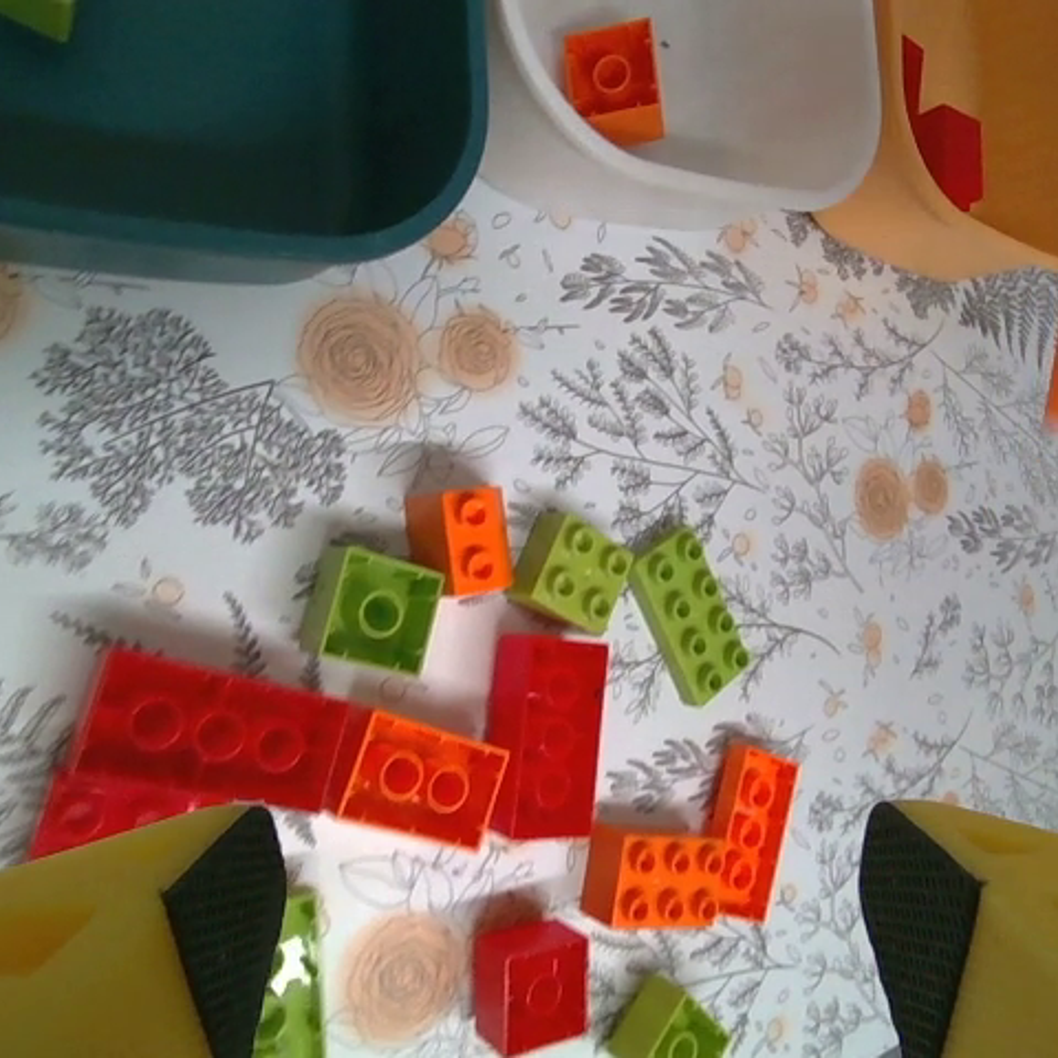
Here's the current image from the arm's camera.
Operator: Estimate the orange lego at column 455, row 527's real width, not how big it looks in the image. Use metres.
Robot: 0.031 m
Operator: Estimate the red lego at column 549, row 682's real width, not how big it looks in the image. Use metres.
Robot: 0.036 m
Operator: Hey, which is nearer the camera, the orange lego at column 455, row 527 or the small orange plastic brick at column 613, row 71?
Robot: The orange lego
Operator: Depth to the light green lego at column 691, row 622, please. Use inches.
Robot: 12.8 in
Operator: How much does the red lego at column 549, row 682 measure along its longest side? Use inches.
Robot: 2.5 in
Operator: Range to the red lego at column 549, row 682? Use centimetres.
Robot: 27.7 cm
